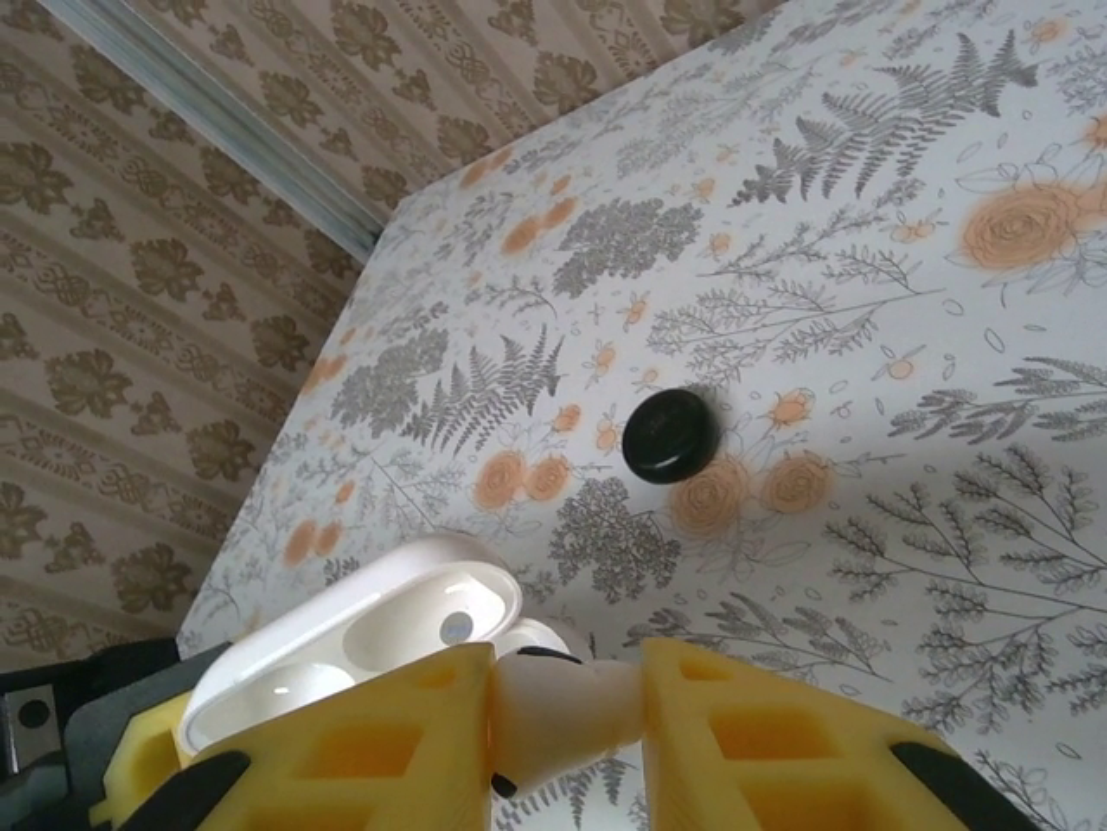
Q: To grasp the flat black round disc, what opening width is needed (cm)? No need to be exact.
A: It measures about 5 cm.
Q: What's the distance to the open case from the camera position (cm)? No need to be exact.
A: About 10 cm from the camera.
